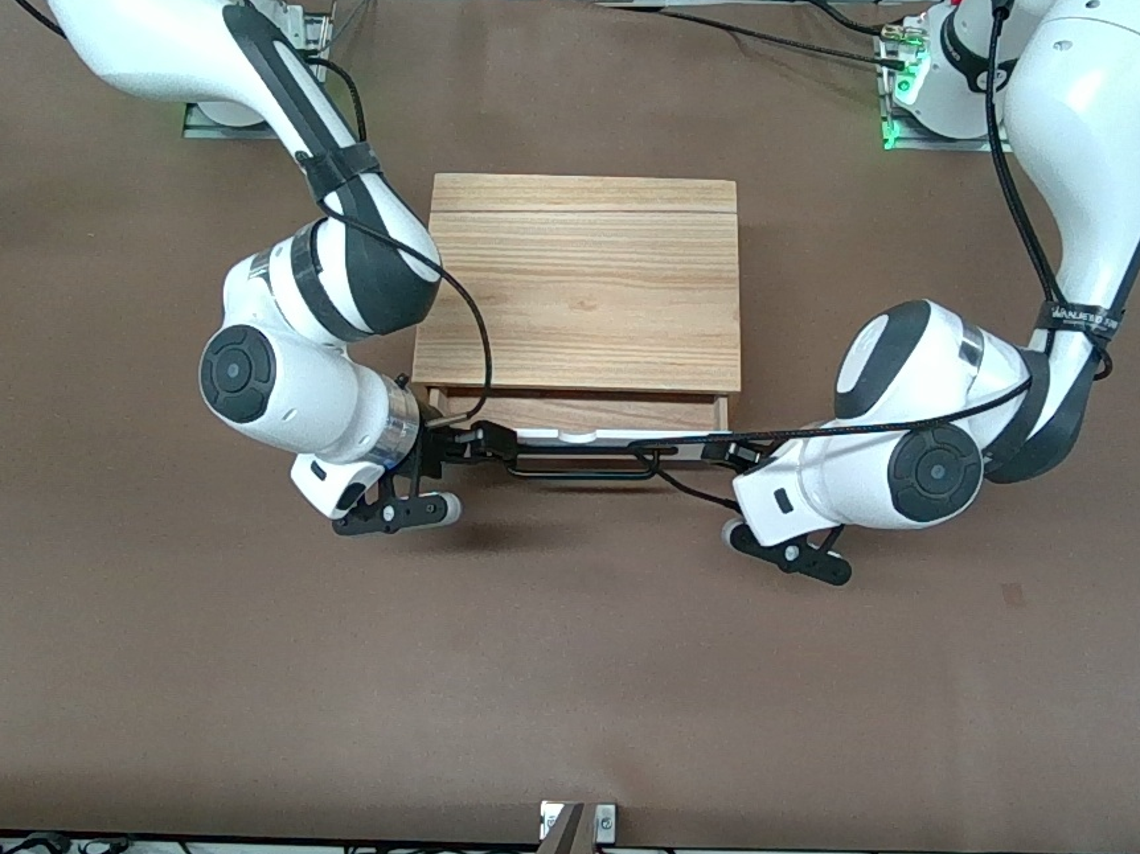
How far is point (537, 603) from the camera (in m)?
1.045
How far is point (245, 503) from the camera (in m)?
1.087
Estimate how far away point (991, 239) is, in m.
1.200
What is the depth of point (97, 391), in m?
1.136
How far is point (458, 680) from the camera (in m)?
1.017
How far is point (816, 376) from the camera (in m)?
1.141
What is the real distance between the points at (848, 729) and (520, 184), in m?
0.731
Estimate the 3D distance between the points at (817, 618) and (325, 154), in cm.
75.2
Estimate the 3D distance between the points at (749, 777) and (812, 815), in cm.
7.9
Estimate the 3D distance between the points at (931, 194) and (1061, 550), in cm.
51.7
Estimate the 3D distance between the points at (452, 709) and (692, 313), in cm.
53.1
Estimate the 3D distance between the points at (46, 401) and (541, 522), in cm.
67.0
